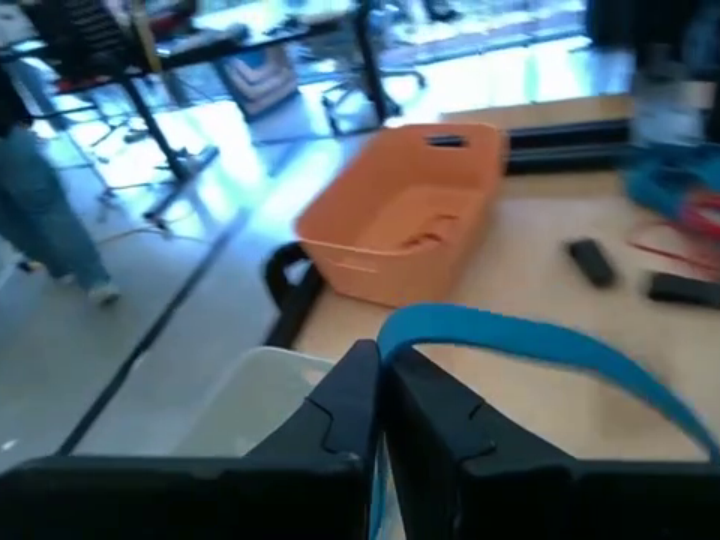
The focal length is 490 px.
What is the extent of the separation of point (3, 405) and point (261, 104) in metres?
2.402

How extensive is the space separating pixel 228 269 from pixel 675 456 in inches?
78.41

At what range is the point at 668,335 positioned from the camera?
1.122 ft

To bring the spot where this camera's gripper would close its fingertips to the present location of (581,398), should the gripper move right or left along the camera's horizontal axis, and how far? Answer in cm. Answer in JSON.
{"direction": "right", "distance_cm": 14.0}

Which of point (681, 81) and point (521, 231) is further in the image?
point (681, 81)

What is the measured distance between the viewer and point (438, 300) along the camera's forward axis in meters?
0.423

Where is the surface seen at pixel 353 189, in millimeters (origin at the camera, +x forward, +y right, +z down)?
(505, -8, -83)

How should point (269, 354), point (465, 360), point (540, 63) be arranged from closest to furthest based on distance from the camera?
point (269, 354) < point (465, 360) < point (540, 63)

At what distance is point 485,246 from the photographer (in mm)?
463

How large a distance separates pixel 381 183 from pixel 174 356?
1.480 meters

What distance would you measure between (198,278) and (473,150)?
1.825 meters

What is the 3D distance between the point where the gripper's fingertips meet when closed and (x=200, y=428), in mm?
230

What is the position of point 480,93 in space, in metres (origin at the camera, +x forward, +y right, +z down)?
(2.481, 0.606, -0.889)

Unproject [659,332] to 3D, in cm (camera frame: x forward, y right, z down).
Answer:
(34.6, 20.9, 4.4)

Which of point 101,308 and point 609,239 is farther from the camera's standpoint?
point 101,308

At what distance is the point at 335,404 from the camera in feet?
0.237

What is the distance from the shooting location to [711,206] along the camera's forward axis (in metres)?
0.400

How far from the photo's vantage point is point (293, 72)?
10.892ft

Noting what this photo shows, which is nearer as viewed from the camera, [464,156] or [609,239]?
[609,239]

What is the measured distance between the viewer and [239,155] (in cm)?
304.4

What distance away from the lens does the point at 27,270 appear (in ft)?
8.602

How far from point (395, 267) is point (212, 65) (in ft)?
11.364

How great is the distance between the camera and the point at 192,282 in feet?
6.907

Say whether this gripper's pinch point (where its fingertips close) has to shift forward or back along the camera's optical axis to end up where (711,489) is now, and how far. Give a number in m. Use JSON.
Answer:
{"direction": "back", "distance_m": 0.074}

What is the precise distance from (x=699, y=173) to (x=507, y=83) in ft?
7.469

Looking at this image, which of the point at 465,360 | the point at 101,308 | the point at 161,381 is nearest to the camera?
the point at 465,360

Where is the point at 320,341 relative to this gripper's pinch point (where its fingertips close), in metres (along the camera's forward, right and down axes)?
(0.318, -0.041, 0.043)
